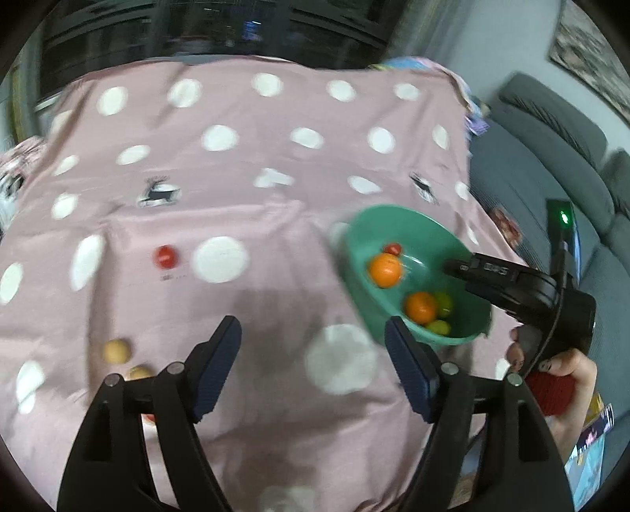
Which is nearer to the camera, would you say: the point at x=253, y=80 or the point at x=221, y=214? Format: JSON Answer: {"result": "point at x=221, y=214"}
Which is nearer to the camera, would you say: the point at x=506, y=276 or the point at x=228, y=380? Format: JSON Answer: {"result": "point at x=506, y=276"}
Which is nearer to the camera, would you say: the point at x=166, y=171 or the point at x=295, y=317? Format: JSON Answer: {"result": "point at x=295, y=317"}
Depth of the point at x=138, y=214 from the viewer, in mm? Format: JSON Answer: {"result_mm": 242}
Using depth, how far is the point at x=166, y=171 from the point at x=221, y=214, in mm? Format: JSON Answer: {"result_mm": 184}
If I drew a straight line from the point at x=295, y=317 to the point at x=228, y=380, how long would it be, in mm? Format: JSON Answer: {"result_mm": 94}
